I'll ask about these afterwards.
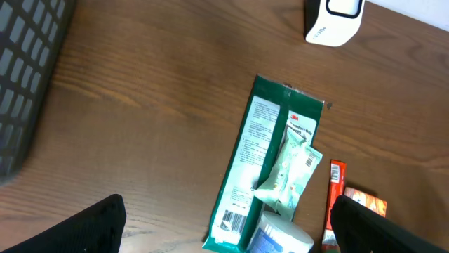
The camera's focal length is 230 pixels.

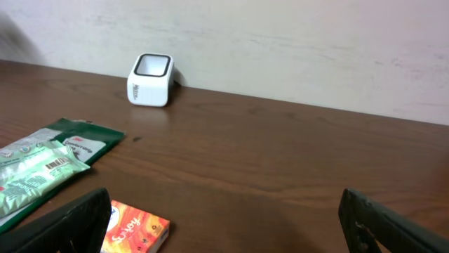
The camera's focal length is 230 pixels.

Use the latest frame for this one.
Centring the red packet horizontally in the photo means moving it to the right.
